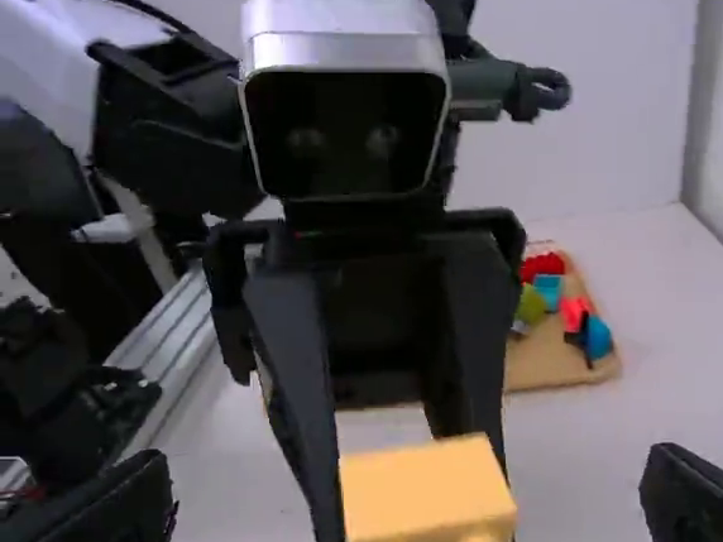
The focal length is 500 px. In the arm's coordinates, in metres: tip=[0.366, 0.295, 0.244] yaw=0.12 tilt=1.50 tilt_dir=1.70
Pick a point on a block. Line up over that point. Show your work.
Block: at (429, 502)
Where the gripper would land: (410, 477)
Error right in the image ≈ 0.002 m
Error up in the image ≈ -0.005 m
Image right, in the arm's axes = (cos(yaw), sin(yaw)) = (cos(0.12), sin(0.12)) = (0.993, 0.120)
Image up, in the arm's axes = (-sin(yaw), cos(yaw)) = (-0.120, 0.993)
Move = error right × image right + error up × image up = 0.002 × (0.993, 0.120) + (-0.005) × (-0.120, 0.993) = (0.003, -0.005) m
Goal = tip + move = (0.366, 0.295) + (0.003, -0.005) = (0.369, 0.290) m
Distance to move = √(0.003² + (-0.005)²) = 0.006 m
Already lined up (within 0.02 m)? 0.006 < 0.02, so yes
